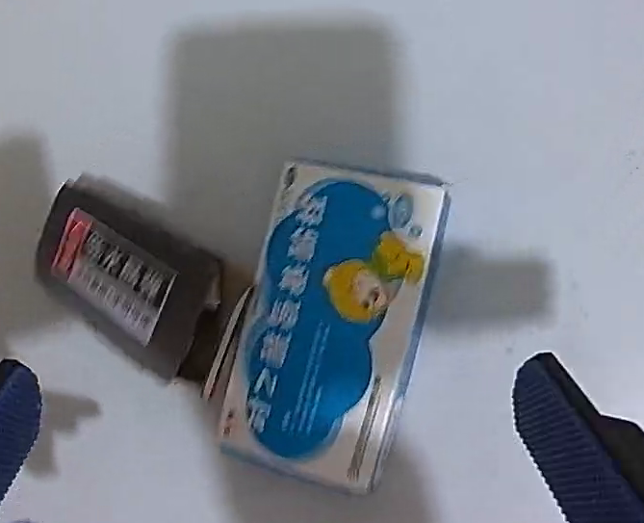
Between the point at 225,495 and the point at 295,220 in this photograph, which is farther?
the point at 225,495

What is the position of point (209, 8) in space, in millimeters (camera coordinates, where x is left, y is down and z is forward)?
(51, -116, 253)

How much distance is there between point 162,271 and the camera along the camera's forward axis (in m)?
0.212

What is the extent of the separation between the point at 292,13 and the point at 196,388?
0.165m

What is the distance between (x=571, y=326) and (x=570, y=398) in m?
0.111

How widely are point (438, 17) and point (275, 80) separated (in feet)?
0.237

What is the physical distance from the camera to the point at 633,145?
0.191 metres

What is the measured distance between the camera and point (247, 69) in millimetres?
243

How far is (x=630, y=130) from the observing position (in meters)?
0.192

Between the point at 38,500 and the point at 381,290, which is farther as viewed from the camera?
the point at 38,500

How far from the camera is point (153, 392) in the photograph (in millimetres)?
248

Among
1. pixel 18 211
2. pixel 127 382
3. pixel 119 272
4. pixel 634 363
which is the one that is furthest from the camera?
pixel 18 211

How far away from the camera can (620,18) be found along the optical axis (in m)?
0.193

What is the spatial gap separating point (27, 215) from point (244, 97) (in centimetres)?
13.4

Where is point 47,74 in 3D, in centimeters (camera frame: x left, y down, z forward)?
(14.7, -9.9, 28.3)

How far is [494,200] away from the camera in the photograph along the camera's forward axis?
0.207m

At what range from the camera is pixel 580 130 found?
19.8cm

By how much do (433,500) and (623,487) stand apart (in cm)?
14.5

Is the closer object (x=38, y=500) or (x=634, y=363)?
(x=634, y=363)

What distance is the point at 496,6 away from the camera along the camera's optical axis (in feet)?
0.688

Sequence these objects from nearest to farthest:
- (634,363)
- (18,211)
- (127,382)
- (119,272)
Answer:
(634,363)
(119,272)
(127,382)
(18,211)

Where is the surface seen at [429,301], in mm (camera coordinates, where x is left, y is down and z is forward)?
(-39, 15, 212)

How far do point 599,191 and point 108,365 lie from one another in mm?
218
